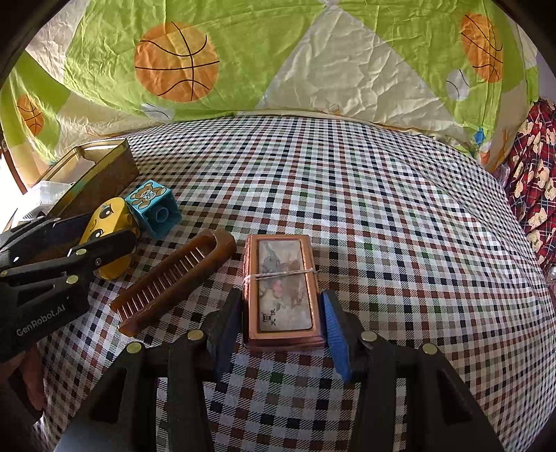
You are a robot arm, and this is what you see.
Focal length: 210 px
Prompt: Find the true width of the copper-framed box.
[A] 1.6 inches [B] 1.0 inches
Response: [A] 1.6 inches

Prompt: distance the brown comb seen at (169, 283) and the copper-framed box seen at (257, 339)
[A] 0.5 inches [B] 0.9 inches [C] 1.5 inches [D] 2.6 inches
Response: [D] 2.6 inches

